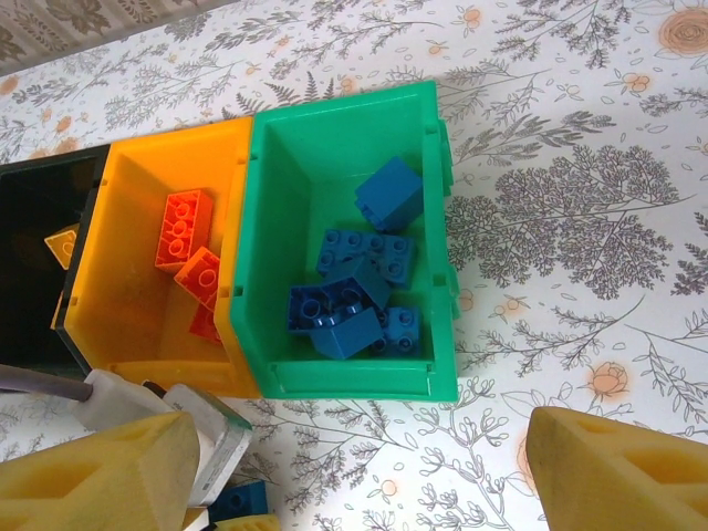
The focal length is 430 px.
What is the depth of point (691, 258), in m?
0.253
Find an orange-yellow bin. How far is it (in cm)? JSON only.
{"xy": [128, 314], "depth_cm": 31.1}
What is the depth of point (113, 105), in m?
0.462
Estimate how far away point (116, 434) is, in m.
0.079
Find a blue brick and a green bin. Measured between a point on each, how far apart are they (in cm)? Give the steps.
Blue brick: at (389, 199), depth ~ 28.6 cm
Green bin: at (315, 149), depth ~ 30.4 cm
Offset across the image ~ 6.3 cm
Depth offset = 30.4 - 28.6 = 1.8 cm
Distance = sqrt(offset across the image**2 + depth offset**2) = sqrt(6.3**2 + 1.8**2) = 6.6 cm
